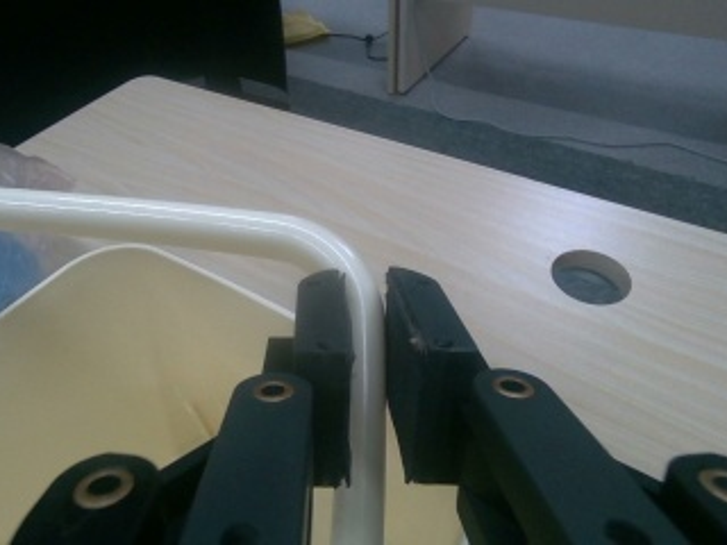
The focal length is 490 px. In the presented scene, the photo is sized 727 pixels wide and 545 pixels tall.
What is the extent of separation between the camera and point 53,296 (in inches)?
6.42

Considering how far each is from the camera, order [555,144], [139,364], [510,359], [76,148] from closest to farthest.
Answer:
[139,364] → [510,359] → [76,148] → [555,144]

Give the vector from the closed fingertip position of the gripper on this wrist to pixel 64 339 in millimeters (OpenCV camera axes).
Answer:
(-109, 16, 60)

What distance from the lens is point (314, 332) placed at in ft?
0.253

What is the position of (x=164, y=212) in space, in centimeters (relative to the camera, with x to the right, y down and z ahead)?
(-4.8, -1.4, 11.4)

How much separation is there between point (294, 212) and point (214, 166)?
10.4 cm

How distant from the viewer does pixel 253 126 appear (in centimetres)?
48.9

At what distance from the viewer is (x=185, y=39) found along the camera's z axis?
1.187m

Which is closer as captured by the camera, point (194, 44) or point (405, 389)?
point (405, 389)

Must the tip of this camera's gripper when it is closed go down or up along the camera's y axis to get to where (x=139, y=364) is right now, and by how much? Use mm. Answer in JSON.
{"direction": "down", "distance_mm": 31}

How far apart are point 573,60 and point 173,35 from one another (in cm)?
144.4

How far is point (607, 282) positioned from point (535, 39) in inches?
77.49

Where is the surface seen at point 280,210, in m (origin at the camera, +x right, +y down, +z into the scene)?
(-0.069, -0.051, 0.404)

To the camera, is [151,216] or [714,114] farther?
[714,114]

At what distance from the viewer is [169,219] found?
0.113 m

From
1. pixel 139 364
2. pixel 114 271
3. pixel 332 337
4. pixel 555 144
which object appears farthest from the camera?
pixel 555 144

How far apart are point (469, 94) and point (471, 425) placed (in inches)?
72.24

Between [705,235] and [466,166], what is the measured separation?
178mm

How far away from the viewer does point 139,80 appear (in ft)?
1.849

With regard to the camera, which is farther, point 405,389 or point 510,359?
point 510,359

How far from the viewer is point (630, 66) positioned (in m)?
1.848

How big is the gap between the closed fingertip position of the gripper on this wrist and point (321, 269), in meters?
0.017

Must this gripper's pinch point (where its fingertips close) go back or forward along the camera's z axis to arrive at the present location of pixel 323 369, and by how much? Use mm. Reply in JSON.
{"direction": "back", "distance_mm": 40}

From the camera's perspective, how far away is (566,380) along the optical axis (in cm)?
29.4

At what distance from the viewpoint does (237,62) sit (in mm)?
1358

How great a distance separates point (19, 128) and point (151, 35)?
1.244 feet

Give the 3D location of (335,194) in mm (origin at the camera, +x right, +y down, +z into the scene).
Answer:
(-25, -66, 415)
